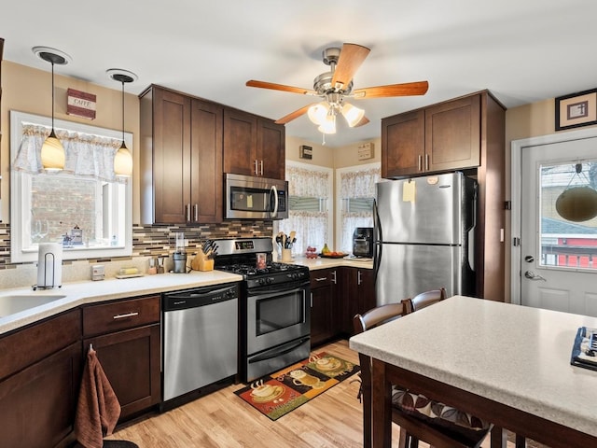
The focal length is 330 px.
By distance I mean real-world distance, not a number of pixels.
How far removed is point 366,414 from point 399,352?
0.46m

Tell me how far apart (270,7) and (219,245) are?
6.78 ft

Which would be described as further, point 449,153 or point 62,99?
point 449,153

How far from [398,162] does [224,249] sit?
1919 mm

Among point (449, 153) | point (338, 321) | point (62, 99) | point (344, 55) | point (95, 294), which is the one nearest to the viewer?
point (344, 55)

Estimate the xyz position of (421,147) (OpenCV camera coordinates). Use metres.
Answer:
(1.16, -0.73, 3.10)

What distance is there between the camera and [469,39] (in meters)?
1.96

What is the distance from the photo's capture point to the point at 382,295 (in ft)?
10.2

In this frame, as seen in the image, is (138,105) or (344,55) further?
(138,105)

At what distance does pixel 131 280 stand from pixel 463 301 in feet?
7.41

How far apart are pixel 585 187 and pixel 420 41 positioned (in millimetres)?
1978

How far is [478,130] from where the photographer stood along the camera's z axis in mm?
2711

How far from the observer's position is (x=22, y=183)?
2273mm

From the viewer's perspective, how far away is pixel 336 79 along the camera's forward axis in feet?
6.12

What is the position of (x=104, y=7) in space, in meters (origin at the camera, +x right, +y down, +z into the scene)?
(-0.99, -1.10, 1.68)

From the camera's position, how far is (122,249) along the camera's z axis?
2701 mm

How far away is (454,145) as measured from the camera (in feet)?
9.41

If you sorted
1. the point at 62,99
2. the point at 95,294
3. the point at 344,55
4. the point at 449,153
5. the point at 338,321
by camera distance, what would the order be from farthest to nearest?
1. the point at 338,321
2. the point at 449,153
3. the point at 62,99
4. the point at 95,294
5. the point at 344,55

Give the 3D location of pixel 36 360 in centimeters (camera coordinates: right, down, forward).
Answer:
(-129, 68, 162)

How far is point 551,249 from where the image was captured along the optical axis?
2.88 meters

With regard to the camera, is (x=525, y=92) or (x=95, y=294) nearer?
(x=95, y=294)

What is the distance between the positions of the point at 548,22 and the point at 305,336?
286cm

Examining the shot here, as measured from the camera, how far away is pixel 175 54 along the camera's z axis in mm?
2148
